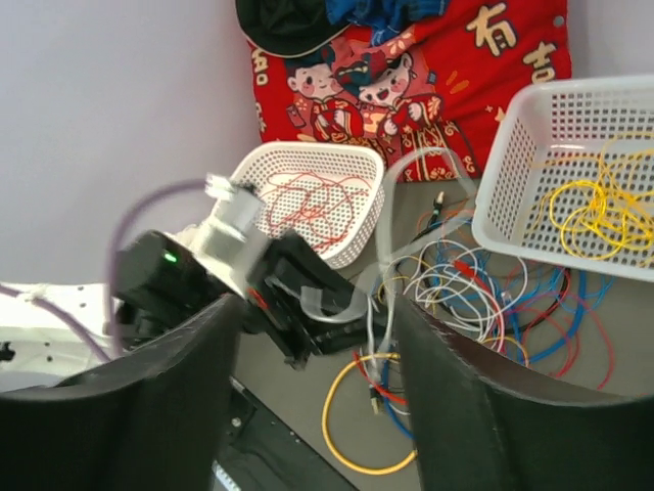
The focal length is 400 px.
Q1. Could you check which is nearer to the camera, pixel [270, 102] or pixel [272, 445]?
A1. pixel [272, 445]

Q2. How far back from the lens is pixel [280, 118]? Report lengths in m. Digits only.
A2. 0.839

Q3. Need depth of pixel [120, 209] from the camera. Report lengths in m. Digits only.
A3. 0.792

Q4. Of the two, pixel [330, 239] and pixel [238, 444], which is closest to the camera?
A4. pixel [238, 444]

